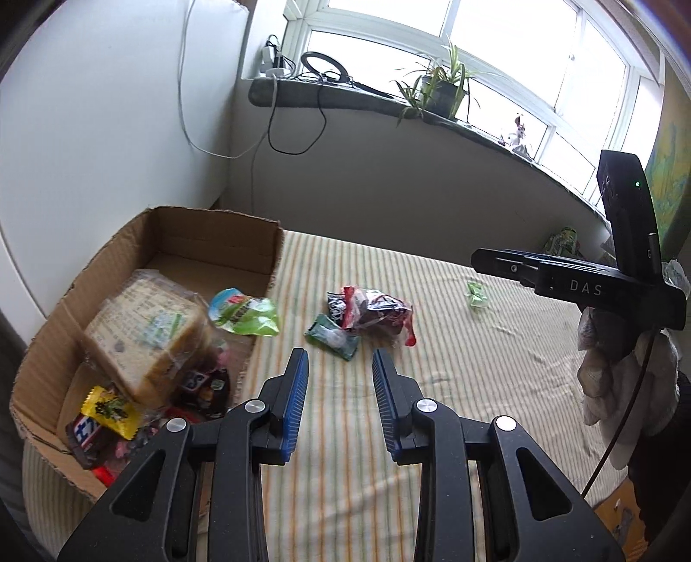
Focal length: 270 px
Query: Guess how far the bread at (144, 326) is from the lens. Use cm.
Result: 14.2 centimeters
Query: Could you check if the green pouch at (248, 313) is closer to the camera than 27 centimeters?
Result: yes
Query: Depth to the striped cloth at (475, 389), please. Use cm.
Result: 23.1 centimeters
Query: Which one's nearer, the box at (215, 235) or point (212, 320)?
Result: point (212, 320)
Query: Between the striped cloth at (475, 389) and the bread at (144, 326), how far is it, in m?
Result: 0.293 meters
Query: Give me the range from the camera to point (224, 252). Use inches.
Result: 10.4 inches
